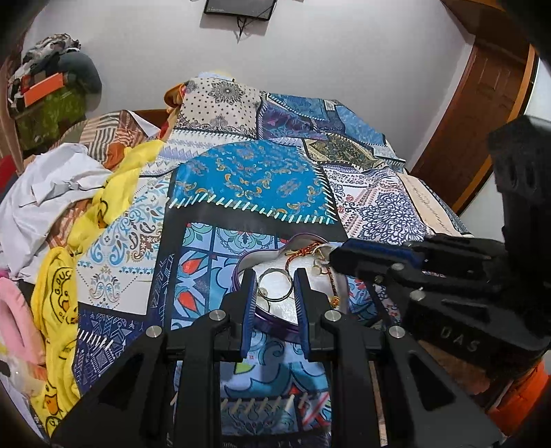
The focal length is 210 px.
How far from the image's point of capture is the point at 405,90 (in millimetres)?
1327

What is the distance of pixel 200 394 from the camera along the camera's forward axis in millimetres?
41

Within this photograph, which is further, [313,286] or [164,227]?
[164,227]

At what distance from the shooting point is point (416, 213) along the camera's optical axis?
0.299 m

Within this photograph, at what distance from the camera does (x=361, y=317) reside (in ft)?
0.573

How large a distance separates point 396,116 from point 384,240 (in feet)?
6.263

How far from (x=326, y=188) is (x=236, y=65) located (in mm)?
1268

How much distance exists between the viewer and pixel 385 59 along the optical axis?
3.652 feet

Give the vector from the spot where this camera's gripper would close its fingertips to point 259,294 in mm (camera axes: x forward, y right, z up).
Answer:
(30, -13, -22)

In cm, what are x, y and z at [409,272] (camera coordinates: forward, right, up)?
(8.8, 6.7, -2.5)

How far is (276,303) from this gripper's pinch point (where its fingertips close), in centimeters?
3.9

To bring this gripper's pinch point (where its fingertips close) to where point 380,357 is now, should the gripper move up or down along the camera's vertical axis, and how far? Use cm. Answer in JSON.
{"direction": "down", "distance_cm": 1.7}

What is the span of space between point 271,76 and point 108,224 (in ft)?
4.476

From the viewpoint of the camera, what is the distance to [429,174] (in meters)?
1.727

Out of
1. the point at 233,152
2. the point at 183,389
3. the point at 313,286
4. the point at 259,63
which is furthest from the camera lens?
the point at 259,63

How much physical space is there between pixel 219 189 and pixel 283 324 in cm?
16.7

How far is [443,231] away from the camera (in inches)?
11.96

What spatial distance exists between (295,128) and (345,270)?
61.5 cm

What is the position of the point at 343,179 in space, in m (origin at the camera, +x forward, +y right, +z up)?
(0.353, 0.118, 0.074)

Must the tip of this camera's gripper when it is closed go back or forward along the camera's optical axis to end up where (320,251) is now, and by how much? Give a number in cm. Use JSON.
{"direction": "forward", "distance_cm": 7.3}

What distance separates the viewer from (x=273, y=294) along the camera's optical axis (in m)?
0.163

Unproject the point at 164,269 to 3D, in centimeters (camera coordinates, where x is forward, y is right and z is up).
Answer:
(17.9, -10.7, -4.5)

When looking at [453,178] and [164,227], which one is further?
[453,178]

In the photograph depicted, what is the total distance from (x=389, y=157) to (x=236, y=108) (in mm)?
511

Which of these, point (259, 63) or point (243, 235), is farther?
point (259, 63)

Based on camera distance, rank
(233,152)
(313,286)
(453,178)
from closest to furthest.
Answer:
(313,286)
(233,152)
(453,178)

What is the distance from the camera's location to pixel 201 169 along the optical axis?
25.1cm
